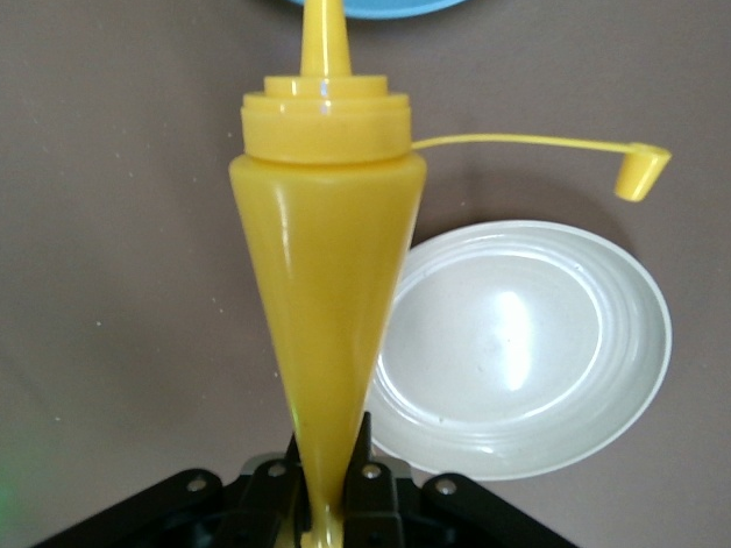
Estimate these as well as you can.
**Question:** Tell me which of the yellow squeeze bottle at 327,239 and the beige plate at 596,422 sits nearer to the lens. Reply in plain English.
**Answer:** Comparing the yellow squeeze bottle at 327,239 with the beige plate at 596,422, the nearer to the camera is the yellow squeeze bottle.

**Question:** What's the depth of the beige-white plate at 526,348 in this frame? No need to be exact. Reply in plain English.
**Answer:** The beige-white plate at 526,348 sits 29 centimeters from the camera.

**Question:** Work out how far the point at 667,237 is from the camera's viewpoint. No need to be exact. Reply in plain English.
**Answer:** The distance from the camera to the point at 667,237 comes out to 25 centimeters.

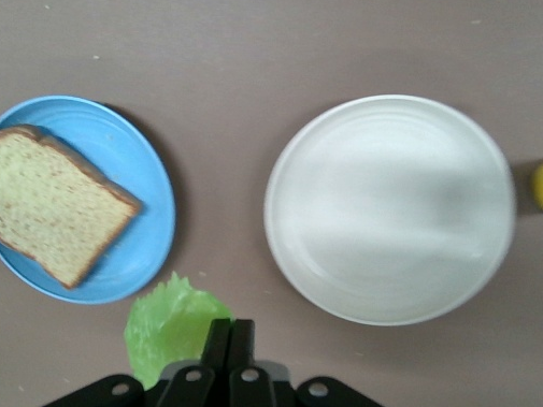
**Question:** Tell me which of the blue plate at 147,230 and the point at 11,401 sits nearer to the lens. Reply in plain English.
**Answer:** Comparing the blue plate at 147,230 with the point at 11,401, the nearer to the camera is the blue plate at 147,230.

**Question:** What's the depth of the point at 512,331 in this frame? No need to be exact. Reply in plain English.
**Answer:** The point at 512,331 sits 39 centimeters from the camera.

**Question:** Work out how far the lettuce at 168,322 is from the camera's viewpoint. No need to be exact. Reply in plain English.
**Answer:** The distance from the camera to the lettuce at 168,322 comes out to 18 centimeters.

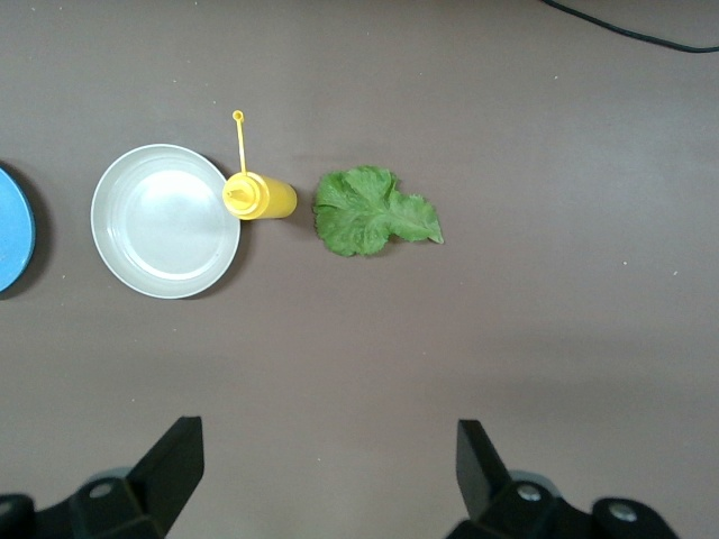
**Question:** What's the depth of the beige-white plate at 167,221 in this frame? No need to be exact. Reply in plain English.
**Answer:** The beige-white plate at 167,221 sits 58 centimeters from the camera.

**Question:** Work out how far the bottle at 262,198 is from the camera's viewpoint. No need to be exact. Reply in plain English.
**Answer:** The distance from the camera to the bottle at 262,198 comes out to 43 centimeters.

